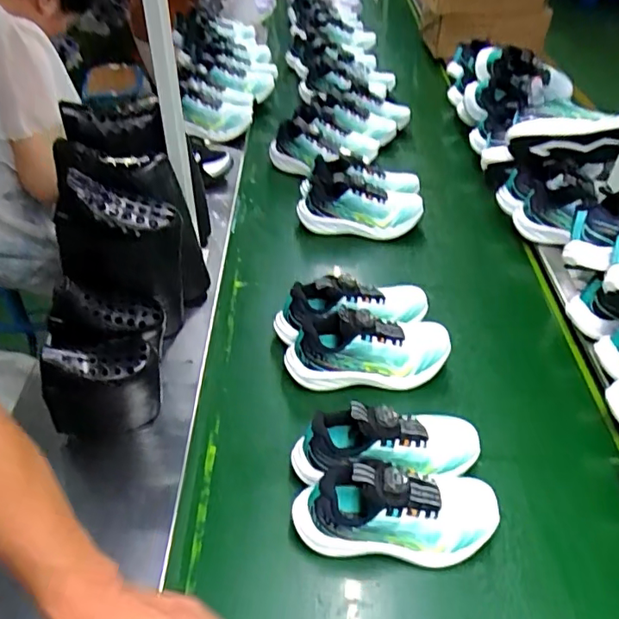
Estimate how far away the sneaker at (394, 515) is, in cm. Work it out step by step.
Edge pixels: (293, 501), (498, 525)
Actual size parallel to the image plane ≈ 23.1 cm
Size in the image = √((498 - 293)² + (525 - 501)²) = 206 px
Focal length ≈ 550 px
Depth = focal length × actual size / size in the image = 550 × 23.1 / 206 = 61.7 cm
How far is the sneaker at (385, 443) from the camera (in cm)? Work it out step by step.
Edge pixels: (290, 452), (480, 440)
Actual size parallel to the image plane ≈ 22.9 cm
Size in the image = √((480 - 290)² + (452 - 440)²) = 190 px
Depth = focal length × actual size / size in the image = 550 × 22.9 / 190 = 66.3 cm
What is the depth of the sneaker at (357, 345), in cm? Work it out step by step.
Edge pixels: (285, 351), (451, 348)
Actual size parallel to the image plane ≈ 23.9 cm
Size in the image = √((451 - 285)² + (351 - 348)²) = 166 px
Depth = focal length × actual size / size in the image = 550 × 23.9 / 166 = 79.2 cm
